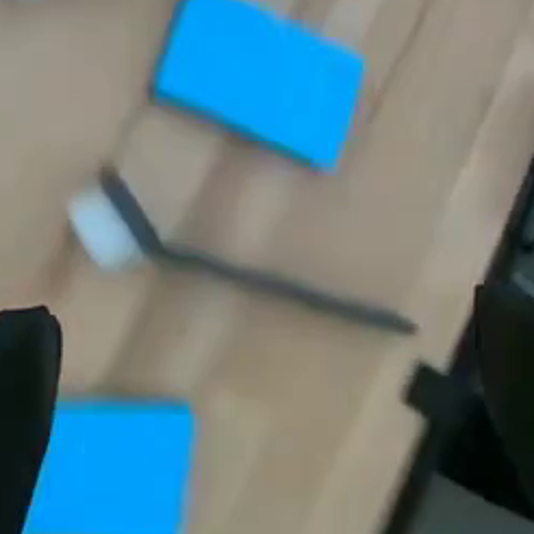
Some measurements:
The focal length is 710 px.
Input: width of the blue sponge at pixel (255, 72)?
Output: Looks like 6.3 centimeters.
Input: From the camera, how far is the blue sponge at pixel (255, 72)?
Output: The camera is 35.4 centimeters from the blue sponge at pixel (255, 72).
